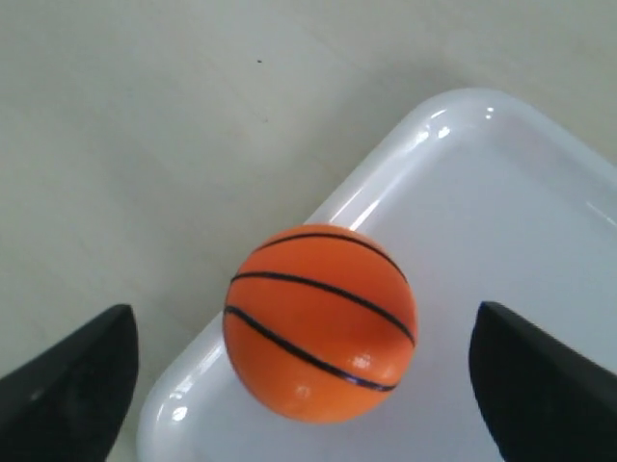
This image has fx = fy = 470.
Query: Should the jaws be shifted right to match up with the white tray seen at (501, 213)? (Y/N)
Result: Y
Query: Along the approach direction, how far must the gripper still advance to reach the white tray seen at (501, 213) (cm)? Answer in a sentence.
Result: The approach depth from the fingertips to the white tray seen at (501, 213) is about 7.4 cm.
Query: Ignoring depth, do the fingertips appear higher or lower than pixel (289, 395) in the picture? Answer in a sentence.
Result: The fingertips are higher in the picture.
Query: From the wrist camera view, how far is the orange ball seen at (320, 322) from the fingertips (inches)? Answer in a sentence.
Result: The separation between the fingertips and the orange ball seen at (320, 322) measures 0.2 in.
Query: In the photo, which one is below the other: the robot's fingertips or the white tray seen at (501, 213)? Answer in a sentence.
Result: In the photo, the robot's fingertips are below the white tray seen at (501, 213).
